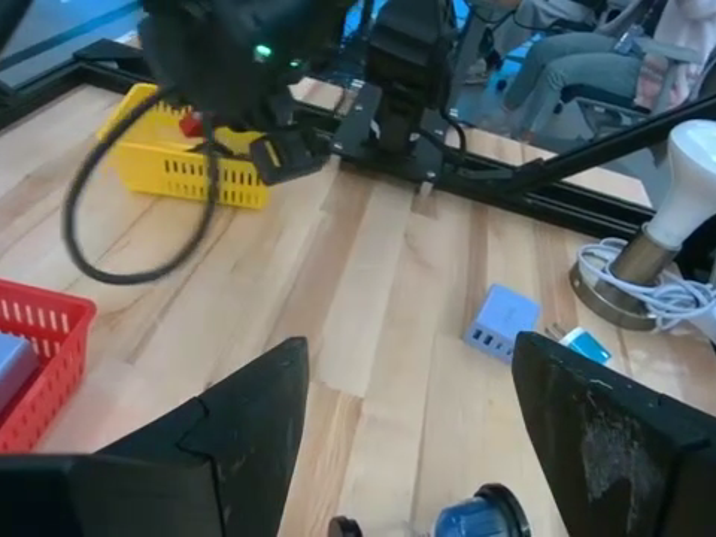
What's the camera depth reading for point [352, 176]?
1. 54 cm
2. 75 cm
1
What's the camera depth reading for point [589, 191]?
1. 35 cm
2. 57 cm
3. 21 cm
2
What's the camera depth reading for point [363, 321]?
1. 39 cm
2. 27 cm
1
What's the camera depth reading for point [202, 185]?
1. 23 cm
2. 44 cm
2
